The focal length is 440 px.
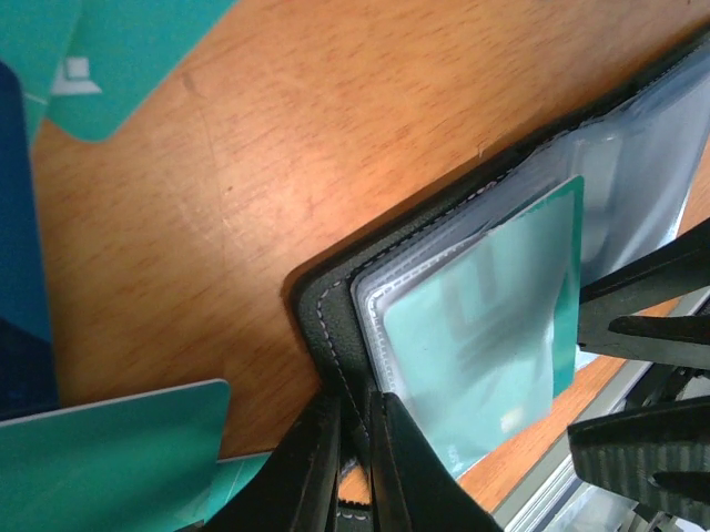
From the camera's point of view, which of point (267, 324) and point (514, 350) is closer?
point (267, 324)

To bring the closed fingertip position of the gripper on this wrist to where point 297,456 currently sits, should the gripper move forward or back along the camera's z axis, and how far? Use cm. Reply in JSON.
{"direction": "back", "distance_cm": 3.0}

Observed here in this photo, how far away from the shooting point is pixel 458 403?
113 millimetres

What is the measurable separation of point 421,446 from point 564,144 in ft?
0.246

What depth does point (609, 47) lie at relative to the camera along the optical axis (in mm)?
102

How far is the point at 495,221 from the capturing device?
3.57 inches

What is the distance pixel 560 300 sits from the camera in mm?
115

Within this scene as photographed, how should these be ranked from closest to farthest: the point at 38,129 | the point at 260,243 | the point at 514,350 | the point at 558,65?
the point at 38,129 → the point at 260,243 → the point at 558,65 → the point at 514,350

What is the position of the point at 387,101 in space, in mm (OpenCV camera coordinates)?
(6, -26, 71)

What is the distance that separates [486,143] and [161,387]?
77 millimetres

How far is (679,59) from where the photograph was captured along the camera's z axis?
0.119 meters

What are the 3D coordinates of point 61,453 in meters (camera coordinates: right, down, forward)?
(-0.041, 0.027, 0.061)

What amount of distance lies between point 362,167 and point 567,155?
0.057 meters

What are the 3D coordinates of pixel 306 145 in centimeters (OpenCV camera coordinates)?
(-0.7, -1.8, 6.5)

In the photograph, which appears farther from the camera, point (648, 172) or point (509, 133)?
point (648, 172)

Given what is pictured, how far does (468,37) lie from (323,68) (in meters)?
0.030

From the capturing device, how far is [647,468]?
8.6 cm

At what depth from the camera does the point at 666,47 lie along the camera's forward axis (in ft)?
0.387

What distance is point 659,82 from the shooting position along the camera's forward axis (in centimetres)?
11.2

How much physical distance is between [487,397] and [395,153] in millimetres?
77

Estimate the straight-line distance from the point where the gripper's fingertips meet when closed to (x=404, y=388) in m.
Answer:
0.013

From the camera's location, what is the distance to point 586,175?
0.108 metres

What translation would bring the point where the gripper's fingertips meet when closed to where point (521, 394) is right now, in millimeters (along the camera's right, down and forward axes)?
(51, 6, 34)

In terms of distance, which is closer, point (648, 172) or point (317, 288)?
point (317, 288)

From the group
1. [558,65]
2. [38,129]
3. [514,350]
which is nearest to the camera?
[38,129]

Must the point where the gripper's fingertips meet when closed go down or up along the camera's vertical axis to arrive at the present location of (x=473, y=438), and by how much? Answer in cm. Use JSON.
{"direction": "down", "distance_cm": 1.8}

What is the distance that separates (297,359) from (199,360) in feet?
0.067
